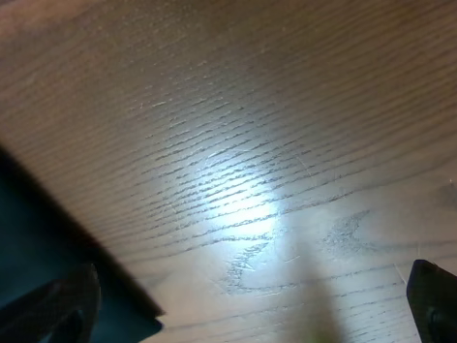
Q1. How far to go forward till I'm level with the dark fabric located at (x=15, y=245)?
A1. 121 mm

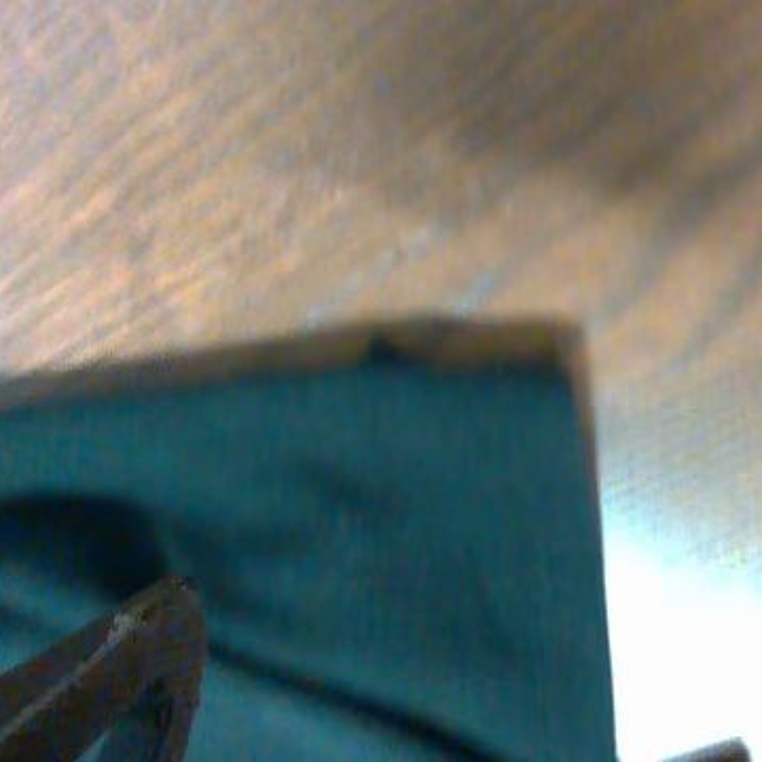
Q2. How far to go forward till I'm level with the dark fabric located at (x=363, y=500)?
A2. 91 mm

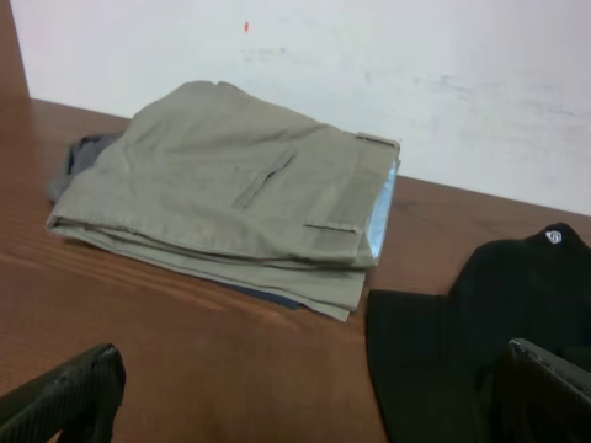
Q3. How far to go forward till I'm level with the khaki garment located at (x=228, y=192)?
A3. 273 mm

